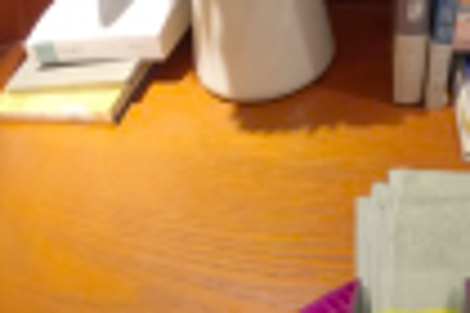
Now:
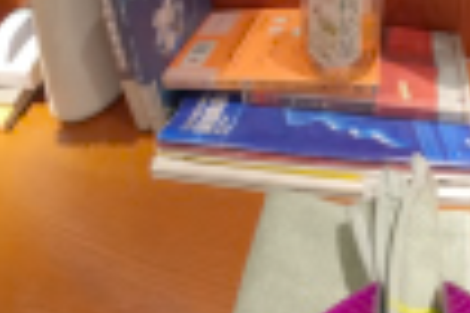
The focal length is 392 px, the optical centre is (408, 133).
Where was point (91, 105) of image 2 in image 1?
[299, 75]
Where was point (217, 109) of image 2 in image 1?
out of view
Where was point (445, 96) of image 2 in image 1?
out of view
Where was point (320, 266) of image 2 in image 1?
out of view
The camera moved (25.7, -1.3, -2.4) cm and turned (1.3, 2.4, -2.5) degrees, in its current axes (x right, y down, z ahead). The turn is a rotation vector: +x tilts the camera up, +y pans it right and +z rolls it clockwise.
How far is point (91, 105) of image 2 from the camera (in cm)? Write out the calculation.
Match in image 1: (299, 75)
Lens distortion: too large to triangulate
Depth ~ 32.8 cm
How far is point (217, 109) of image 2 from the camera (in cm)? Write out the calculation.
Match in image 1: out of view, so can't triangulate
Depth ~ 33.6 cm
